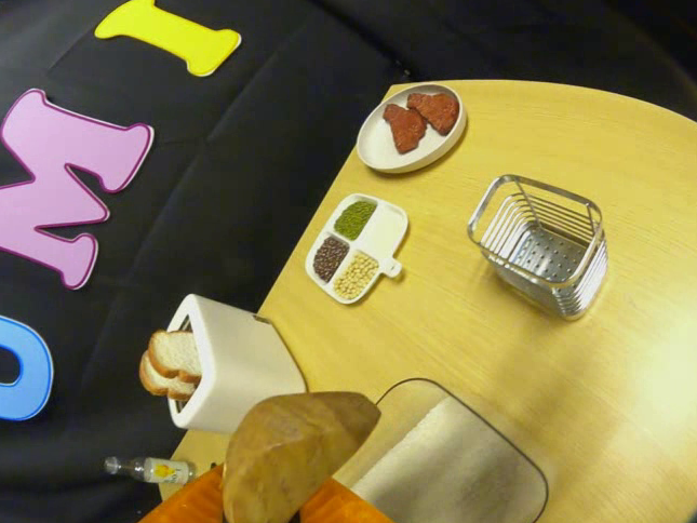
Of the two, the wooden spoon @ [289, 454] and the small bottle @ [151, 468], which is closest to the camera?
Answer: That's the wooden spoon.
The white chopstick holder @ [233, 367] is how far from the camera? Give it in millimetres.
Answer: About 372 mm from the camera.
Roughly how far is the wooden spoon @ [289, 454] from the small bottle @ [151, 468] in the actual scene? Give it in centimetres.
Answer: About 64.2 cm, straight-line.
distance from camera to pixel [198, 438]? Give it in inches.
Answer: Depth: 23.0 in.
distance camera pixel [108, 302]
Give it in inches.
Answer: Around 21.0 in.
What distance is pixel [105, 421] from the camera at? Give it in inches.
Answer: That's 21.1 in.
